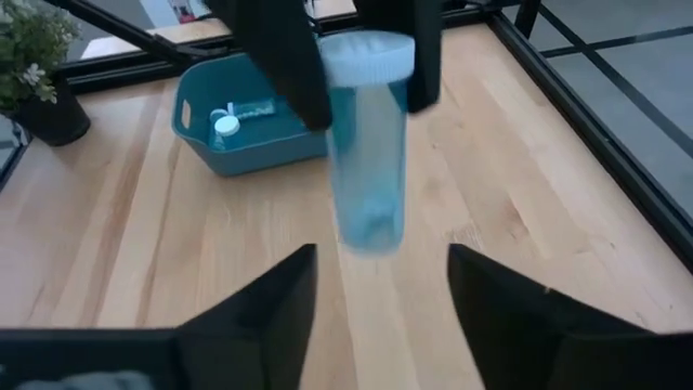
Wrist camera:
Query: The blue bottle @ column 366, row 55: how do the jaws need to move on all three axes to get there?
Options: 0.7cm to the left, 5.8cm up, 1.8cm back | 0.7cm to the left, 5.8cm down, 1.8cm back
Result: 0.7cm to the left, 5.8cm up, 1.8cm back
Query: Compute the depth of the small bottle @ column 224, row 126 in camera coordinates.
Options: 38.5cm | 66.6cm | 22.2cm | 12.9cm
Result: 38.5cm
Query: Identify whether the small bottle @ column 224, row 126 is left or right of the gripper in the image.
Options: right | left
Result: left
